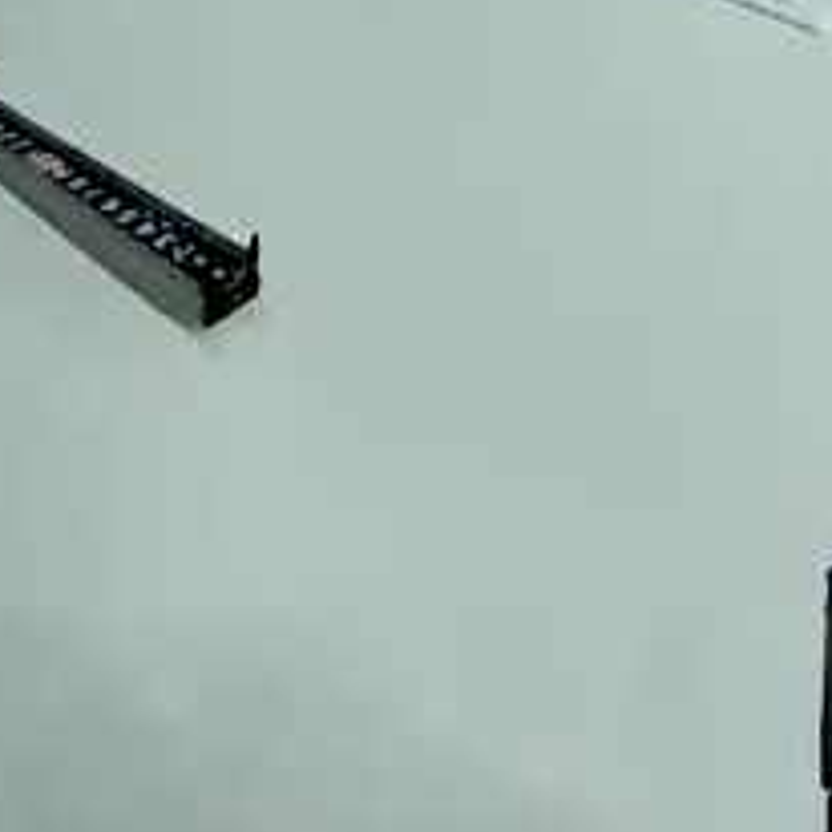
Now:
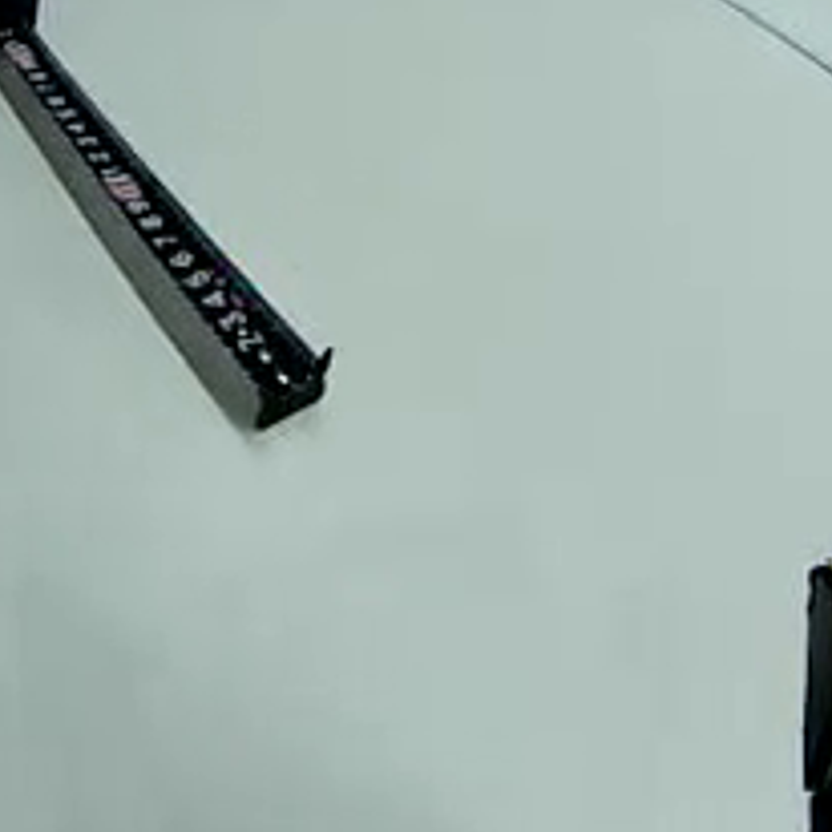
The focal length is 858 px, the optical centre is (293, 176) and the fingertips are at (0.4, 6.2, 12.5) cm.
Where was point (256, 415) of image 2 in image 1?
[202, 313]
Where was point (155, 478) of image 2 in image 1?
[110, 399]
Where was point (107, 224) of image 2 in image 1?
[36, 195]
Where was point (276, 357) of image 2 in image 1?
[210, 259]
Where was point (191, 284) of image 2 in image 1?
[123, 221]
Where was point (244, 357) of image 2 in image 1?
[181, 265]
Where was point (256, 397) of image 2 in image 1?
[199, 297]
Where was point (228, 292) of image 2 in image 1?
[157, 220]
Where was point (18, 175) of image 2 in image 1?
out of view
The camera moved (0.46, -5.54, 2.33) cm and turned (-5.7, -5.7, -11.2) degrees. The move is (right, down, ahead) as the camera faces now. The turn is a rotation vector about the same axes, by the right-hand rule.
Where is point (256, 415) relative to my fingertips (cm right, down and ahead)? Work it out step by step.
Same point in image 1: (202, 313)
Lens distortion: small
Corrected for the turn = (202, 313) rotated by (5.7, 5.7, 11.2) degrees = (272, 215)
Parallax in y = 215 - 415 = -200 px
Pixels from centre = 215 - 176 = 39 px
Depth = (focal length * move down - pixels from centre * move ahead) / parallax = (858 * (-5.54) - 39 * 2.33) / (-200) = (-4753.32 - 90.87) / (-200) = -4844.19 / (-200) = 24.2 cm
Right of the camera: about -1.1 cm
Down from the camera: about 6.9 cm
From the fingertips = (right, down, depth) - fingertips = (-1.1, 6.9, 24.2) - (0.4, 6.2, 12.5) = (-1.5, 0.7, 11.7) cm
Would the fingertips close on that exact spot? no
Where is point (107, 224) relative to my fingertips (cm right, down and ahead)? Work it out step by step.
Same point in image 1: (36, 195)
Lens distortion: small
Corrected for the turn = (36, 195) rotated by (5.7, 5.7, 11.2) degrees = (134, 69)
Parallax in y = 69 - 224 = -155 px
Pixels from centre = 69 - 176 = -107 px
Depth = (focal length * move down - pixels from centre * move ahead) / parallax = (858 * (-5.54) - (-107) * 2.33) / (-155) = (-4753.32 - (-249.31)) / (-155) = -4504.01 / (-155) = 29.1 cm
Right of the camera = (x - centre x) * depth / focal length = (107 - 293) * 29.1 / 858 = -6.3 cm
Down from the camera = (y - centre y) * depth / focal length = (224 - 176) * 29.1 / 858 = 1.6 cm
From the fingertips = (right, down, depth) - fingertips = (-6.3, 1.6, 29.1) - (0.4, 6.2, 12.5) = (-6.7, -4.6, 16.6) cm
Would the fingertips close on that exact spot? no
